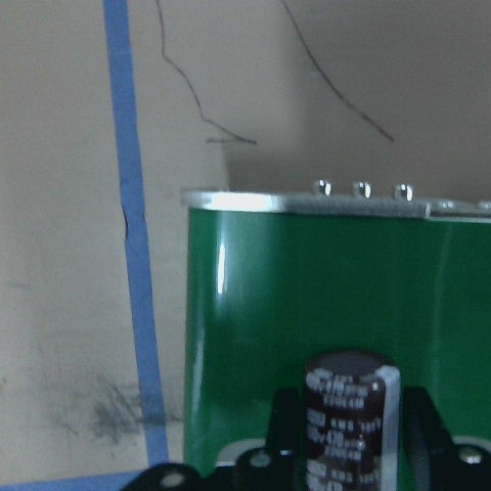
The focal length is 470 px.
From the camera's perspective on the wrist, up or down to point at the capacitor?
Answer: up
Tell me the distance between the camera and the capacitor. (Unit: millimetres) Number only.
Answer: 133
